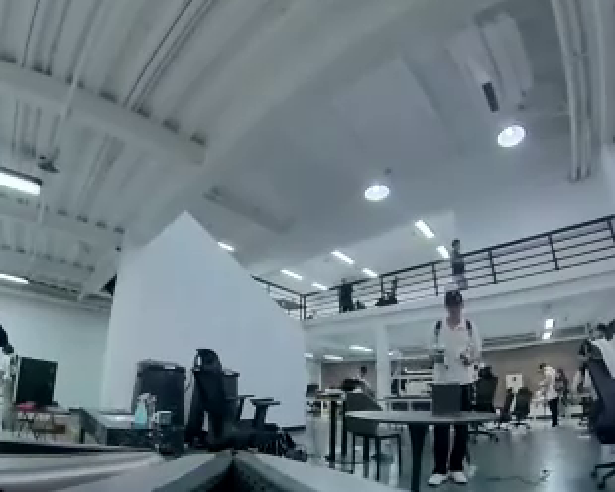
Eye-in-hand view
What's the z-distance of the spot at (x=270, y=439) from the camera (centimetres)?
207.0 centimetres
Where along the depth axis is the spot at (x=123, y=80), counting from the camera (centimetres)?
159.4 centimetres
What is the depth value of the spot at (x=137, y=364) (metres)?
2.700 metres
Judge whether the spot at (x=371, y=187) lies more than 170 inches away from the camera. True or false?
true
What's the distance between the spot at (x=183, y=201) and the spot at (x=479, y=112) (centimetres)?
501.3 centimetres
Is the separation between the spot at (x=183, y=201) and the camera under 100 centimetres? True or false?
false
